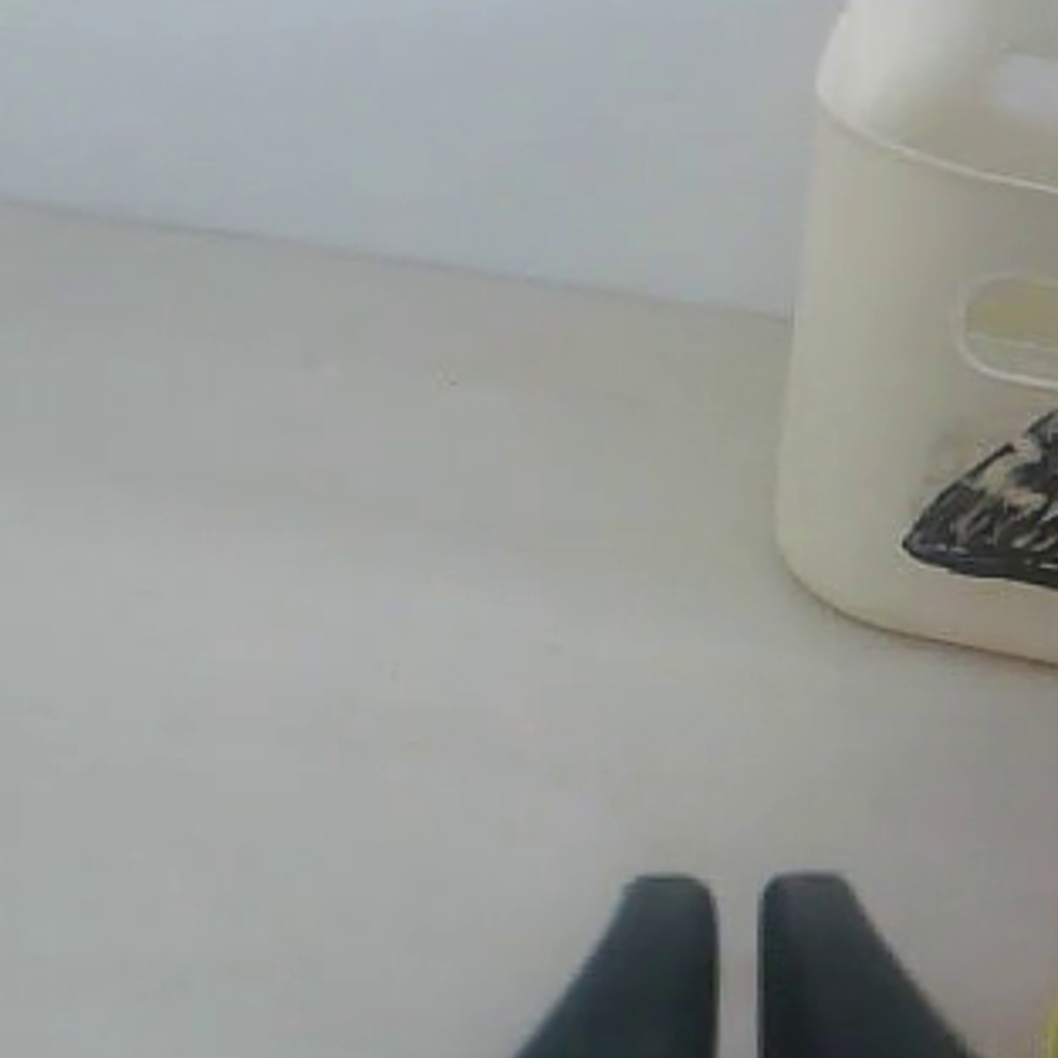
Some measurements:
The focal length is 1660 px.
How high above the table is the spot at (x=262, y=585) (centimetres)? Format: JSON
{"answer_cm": 0}

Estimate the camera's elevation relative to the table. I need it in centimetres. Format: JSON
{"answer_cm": 27}

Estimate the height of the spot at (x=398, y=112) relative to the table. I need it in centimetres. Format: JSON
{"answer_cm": 6}

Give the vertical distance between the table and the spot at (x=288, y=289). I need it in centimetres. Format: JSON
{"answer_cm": 0}

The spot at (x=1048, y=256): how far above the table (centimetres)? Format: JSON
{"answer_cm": 13}

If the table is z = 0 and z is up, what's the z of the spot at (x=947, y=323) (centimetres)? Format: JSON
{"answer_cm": 10}

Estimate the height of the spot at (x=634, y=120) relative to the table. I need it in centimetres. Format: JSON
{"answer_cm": 7}

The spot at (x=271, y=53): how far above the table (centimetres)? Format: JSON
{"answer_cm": 7}

